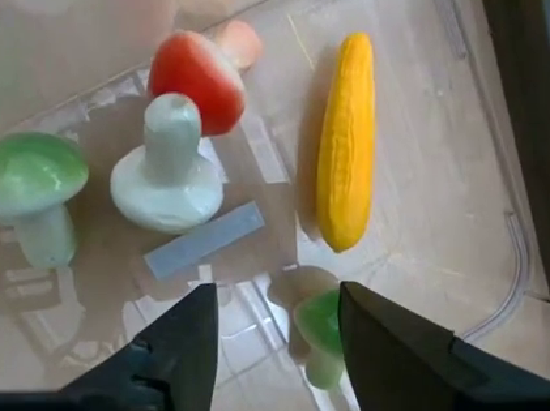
[request] If you packed items into a bag while scanning the picture left to right, would the yellow corn cob at (x=345, y=136) go in after the red-capped mushroom at (x=197, y=80)?
[reply] Yes.
[request] Were this image turned on its side clockwise, would the yellow corn cob at (x=345, y=136) be shown above or below the green mushroom at (x=25, y=188)?
[reply] Below.
[request] If the picture were flipped upside down, would the green mushroom at (x=25, y=188) be above the red-capped mushroom at (x=197, y=80)?
[reply] Yes.
[request] To line the red-capped mushroom at (x=197, y=80) up horizontally with the green mushroom at (x=25, y=188) in the image, which way should it slide, right or left?
[reply] Left.
[request] Suppose a haze effect is added that grows stronger toward the bottom of the picture; which of the red-capped mushroom at (x=197, y=80) or the white mushroom at (x=166, y=168) looks hazier?
[reply] The white mushroom.
[request] If you were moving the white mushroom at (x=166, y=168) instead, would you move it right or left, as the camera sees it, to put it dead centre?
[reply] Right.
